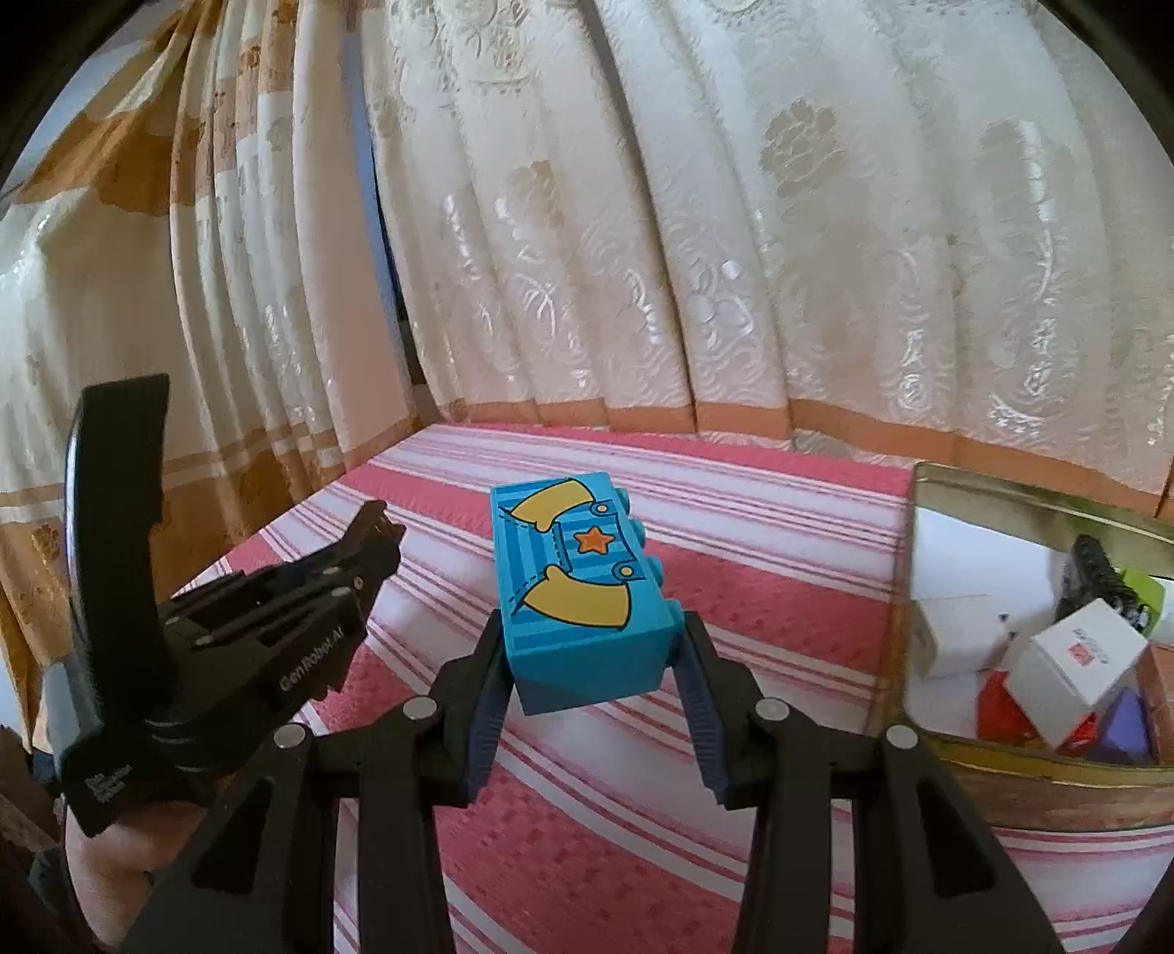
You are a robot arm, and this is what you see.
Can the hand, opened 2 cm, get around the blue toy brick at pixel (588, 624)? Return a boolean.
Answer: False
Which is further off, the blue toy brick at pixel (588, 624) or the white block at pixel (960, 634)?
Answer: The white block.
